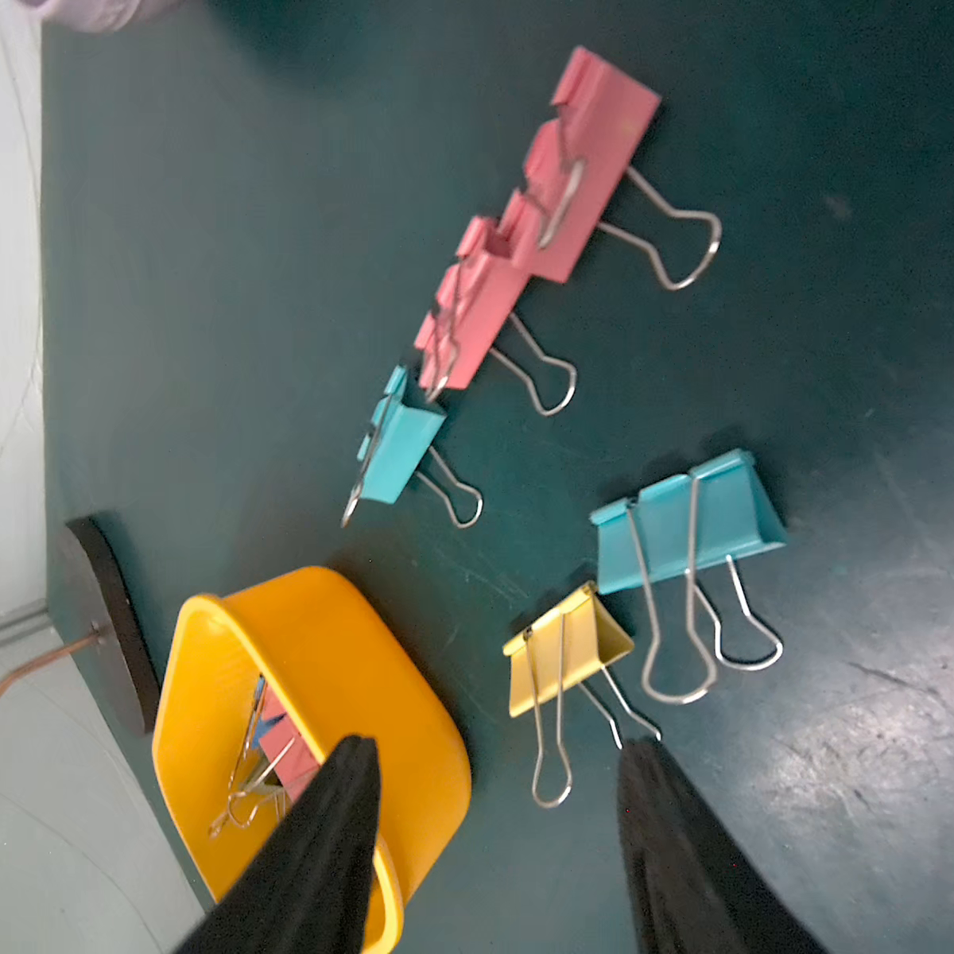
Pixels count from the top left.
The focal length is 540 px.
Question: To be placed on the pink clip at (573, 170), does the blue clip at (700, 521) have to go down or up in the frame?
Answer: Up.

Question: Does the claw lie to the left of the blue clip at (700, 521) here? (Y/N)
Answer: Y.

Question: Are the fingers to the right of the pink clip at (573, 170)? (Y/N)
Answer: N.

